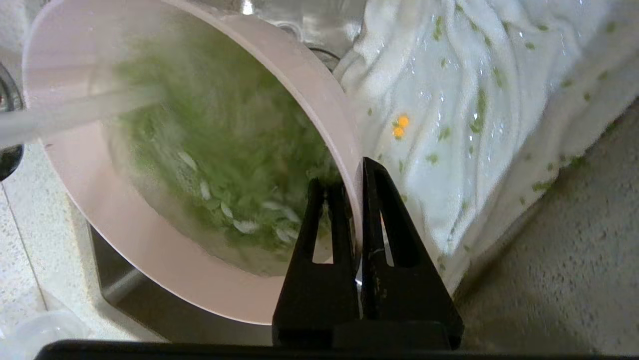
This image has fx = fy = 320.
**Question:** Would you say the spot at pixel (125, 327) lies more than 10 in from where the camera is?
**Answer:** Yes

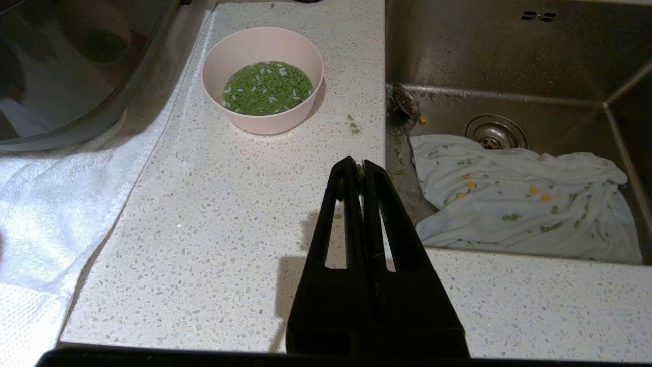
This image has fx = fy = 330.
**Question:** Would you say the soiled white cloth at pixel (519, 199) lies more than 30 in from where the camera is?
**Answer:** No

